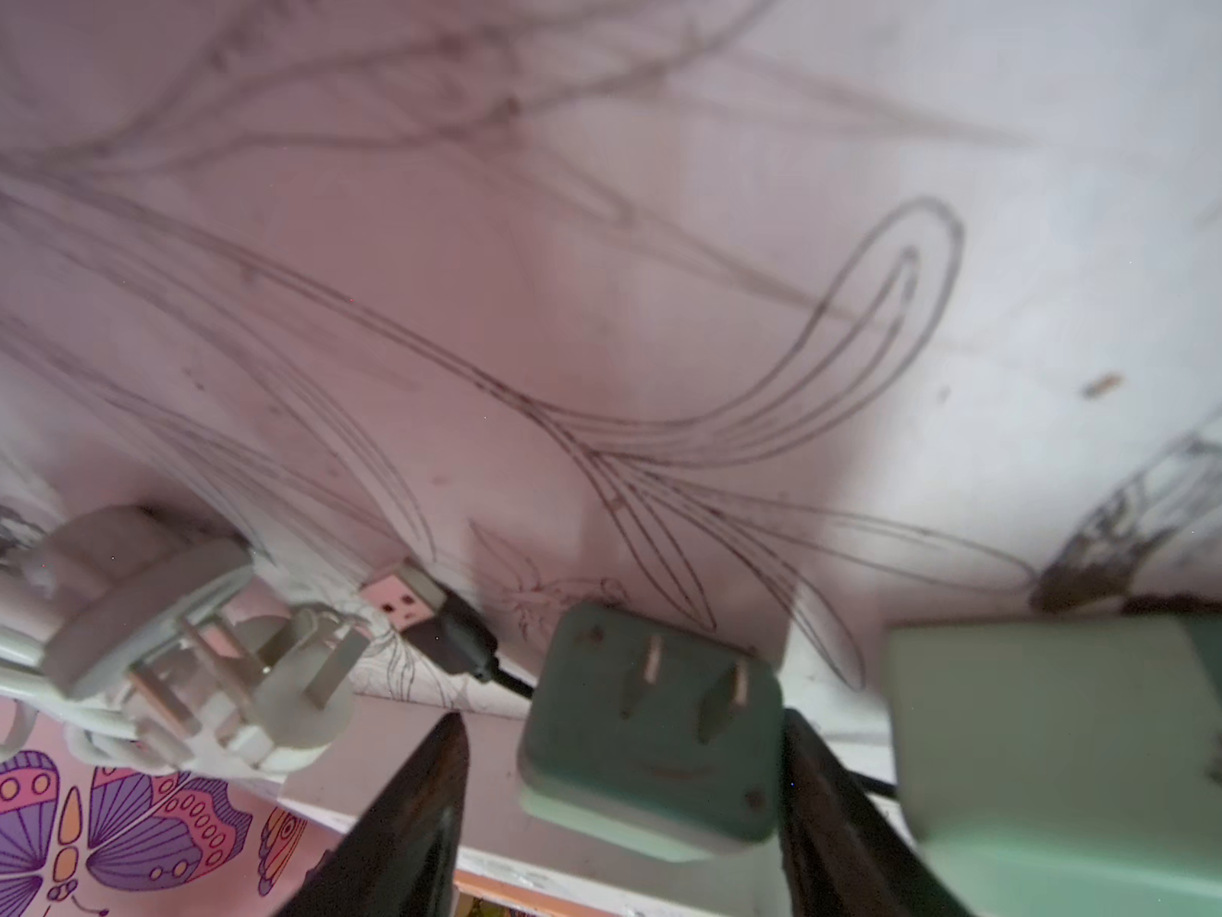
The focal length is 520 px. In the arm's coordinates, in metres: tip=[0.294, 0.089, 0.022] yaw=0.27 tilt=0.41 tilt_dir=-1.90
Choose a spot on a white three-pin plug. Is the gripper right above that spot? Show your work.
White three-pin plug: at (149, 618)
Going straight down, the gripper lands at: (620, 743)
Offset right in the picture: about -0.082 m
Offset up in the picture: about 0.022 m
Picture right, in the arm's axes = (cos(yaw), sin(yaw)) = (cos(0.27), sin(0.27)) = (0.964, 0.267)
Picture up, in the arm's axes = (-sin(yaw), cos(yaw)) = (-0.267, 0.964)
Move = offset right * picture right + offset up * picture up = -0.082 * (0.964, 0.267) + 0.022 * (-0.267, 0.964) = (-0.085, -0.001) m
Goal = tip + move = (0.294, 0.089) + (-0.085, -0.001) = (0.209, 0.088) m
Distance to move = sqrt((-0.085)^2 + (-0.001)^2) = 0.085 m
Lined up (within 0.02 m)? 0.085 >= 0.02, so no
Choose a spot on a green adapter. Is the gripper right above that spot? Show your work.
Green adapter: at (651, 737)
Going straight down, the gripper lands at: (620, 743)
Offset right in the picture: about 0.005 m
Offset up in the picture: about 0.012 m
Picture right, in the arm's axes = (cos(yaw), sin(yaw)) = (cos(0.27), sin(0.27)) = (0.964, 0.267)
Picture up, in the arm's axes = (-sin(yaw), cos(yaw)) = (-0.267, 0.964)
Move = offset right * picture right + offset up * picture up = 0.005 * (0.964, 0.267) + 0.012 * (-0.267, 0.964) = (0.002, 0.013) m
Goal = tip + move = (0.294, 0.089) + (0.002, 0.013) = (0.296, 0.102) m
Distance to move = sqrt(0.002^2 + 0.013^2) = 0.013 m
Lined up (within 0.02 m)? 0.013 < 0.02, so yes
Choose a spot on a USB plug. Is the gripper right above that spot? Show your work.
USB plug: at (412, 604)
Going straight down, the gripper lands at: (620, 743)
Offset right in the picture: about -0.046 m
Offset up in the picture: about 0.010 m
Picture right, in the arm's axes = (cos(yaw), sin(yaw)) = (cos(0.27), sin(0.27)) = (0.964, 0.267)
Picture up, in the arm's axes = (-sin(yaw), cos(yaw)) = (-0.267, 0.964)
Move = offset right * picture right + offset up * picture up = -0.046 * (0.964, 0.267) + 0.010 * (-0.267, 0.964) = (-0.047, -0.003) m
Goal = tip + move = (0.294, 0.089) + (-0.047, -0.003) = (0.247, 0.086) m
Distance to move = sqrt((-0.047)^2 + (-0.003)^2) = 0.047 m
Lined up (within 0.02 m)? 0.047 >= 0.02, so no
